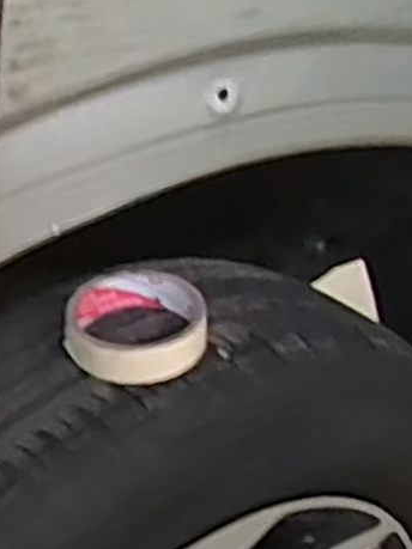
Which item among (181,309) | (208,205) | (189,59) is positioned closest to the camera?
(189,59)

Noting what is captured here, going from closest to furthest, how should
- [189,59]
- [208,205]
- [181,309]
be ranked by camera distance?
[189,59] → [181,309] → [208,205]

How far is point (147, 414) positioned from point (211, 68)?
0.207 m

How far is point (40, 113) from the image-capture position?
1.354 feet

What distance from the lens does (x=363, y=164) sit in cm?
89.3

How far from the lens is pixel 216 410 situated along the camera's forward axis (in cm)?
59.0

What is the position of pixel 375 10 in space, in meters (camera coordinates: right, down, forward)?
(0.091, -0.143, 0.505)

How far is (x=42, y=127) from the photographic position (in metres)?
0.419

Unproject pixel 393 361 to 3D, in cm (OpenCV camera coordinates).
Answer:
(13.5, 6.3, 68.1)

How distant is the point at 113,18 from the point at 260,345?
0.853ft

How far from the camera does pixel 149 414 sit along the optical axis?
555 millimetres

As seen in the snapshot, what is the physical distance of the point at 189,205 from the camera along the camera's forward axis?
77.6 cm

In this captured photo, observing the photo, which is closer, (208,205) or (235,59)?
(235,59)

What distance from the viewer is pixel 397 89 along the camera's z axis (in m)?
0.553

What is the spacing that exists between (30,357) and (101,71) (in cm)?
23.5

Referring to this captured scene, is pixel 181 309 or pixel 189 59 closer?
pixel 189 59

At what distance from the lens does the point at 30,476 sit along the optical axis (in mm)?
532

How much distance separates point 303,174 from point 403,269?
149 mm

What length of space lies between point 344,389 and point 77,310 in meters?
0.192

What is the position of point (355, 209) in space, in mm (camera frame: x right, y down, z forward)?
(151, -66, 954)

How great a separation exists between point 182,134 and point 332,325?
0.252 m

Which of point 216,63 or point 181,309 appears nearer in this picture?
point 216,63

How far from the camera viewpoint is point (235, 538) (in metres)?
0.634
